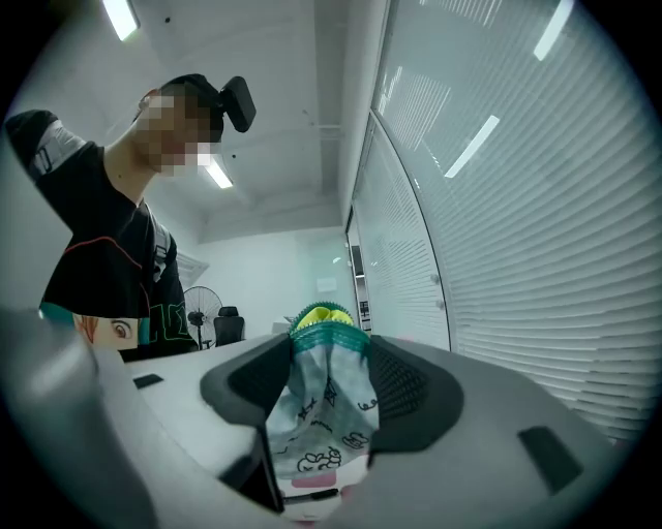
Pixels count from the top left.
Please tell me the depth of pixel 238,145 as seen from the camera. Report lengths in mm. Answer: Pixel 238,145 sits about 1770 millimetres away.
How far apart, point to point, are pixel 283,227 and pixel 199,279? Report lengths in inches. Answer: Roughly 78.0 inches.
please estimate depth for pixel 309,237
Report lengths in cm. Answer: Somewhere near 269.4 centimetres.
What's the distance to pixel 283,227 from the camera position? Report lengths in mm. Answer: That's 2773 millimetres.
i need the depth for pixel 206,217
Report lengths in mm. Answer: Pixel 206,217 sits about 2892 millimetres away.
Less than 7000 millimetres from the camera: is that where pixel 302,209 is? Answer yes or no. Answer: Yes.
